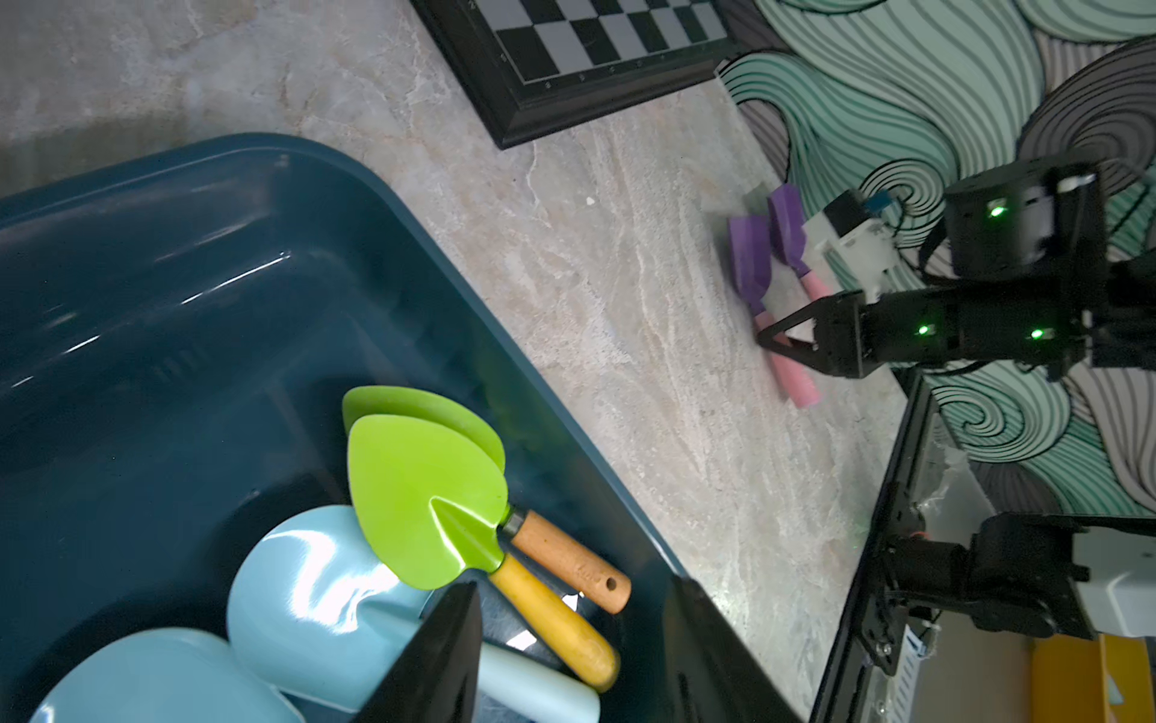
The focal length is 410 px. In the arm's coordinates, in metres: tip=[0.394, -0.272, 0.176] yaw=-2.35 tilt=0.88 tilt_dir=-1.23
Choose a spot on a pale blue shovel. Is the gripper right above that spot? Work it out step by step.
Pale blue shovel: at (323, 613)
Going straight down, the gripper lands at: (443, 540)
Gap right in the image ≈ -0.052 m
Gap up in the image ≈ -0.029 m
Image right, in the arm's axes = (cos(yaw), sin(yaw)) = (cos(-2.35), sin(-2.35)) = (-0.703, -0.711)
Image up, in the arm's axes = (-sin(yaw), cos(yaw)) = (0.711, -0.703)
Move = gap right × image right + gap up × image up = -0.052 × (-0.703, -0.711) + (-0.029) × (0.711, -0.703) = (0.016, 0.057) m
Goal = tip + move = (0.394, -0.272) + (0.016, 0.057) = (0.410, -0.215) m
Distance to move = √(0.016² + 0.057²) = 0.059 m
Lined up (within 0.02 m)? 0.059 ≥ 0.02, so no
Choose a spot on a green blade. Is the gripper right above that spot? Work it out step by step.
Green blade: at (427, 485)
Going straight down, the gripper lands at: (443, 540)
Gap right in the image ≈ -0.012 m
Gap up in the image ≈ 0.026 m
Image right, in the arm's axes = (cos(yaw), sin(yaw)) = (cos(-2.35), sin(-2.35)) = (-0.703, -0.711)
Image up, in the arm's axes = (-sin(yaw), cos(yaw)) = (0.711, -0.703)
Move = gap right × image right + gap up × image up = -0.012 × (-0.703, -0.711) + 0.026 × (0.711, -0.703) = (0.027, -0.010) m
Goal = tip + move = (0.394, -0.272) + (0.027, -0.010) = (0.421, -0.282) m
Distance to move = √(0.027² + (-0.010)²) = 0.029 m
Lined up (within 0.02 m)? 0.029 ≥ 0.02, so no
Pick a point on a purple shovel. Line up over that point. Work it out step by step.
Purple shovel: at (748, 229)
Going straight down, the gripper lands at: (443, 540)
Gap right in the image ≈ 0.290 m
Gap up in the image ≈ 0.274 m
Image right, in the arm's axes = (cos(yaw), sin(yaw)) = (cos(-2.35), sin(-2.35)) = (-0.703, -0.711)
Image up, in the arm's axes = (-sin(yaw), cos(yaw)) = (0.711, -0.703)
Move = gap right × image right + gap up × image up = 0.290 × (-0.703, -0.711) + 0.274 × (0.711, -0.703) = (-0.009, -0.399) m
Goal = tip + move = (0.394, -0.272) + (-0.009, -0.399) = (0.385, -0.671) m
Distance to move = √((-0.009)² + (-0.399)²) = 0.399 m
Lined up before the move (within 0.02 m)? 0.399 ≥ 0.02, so no
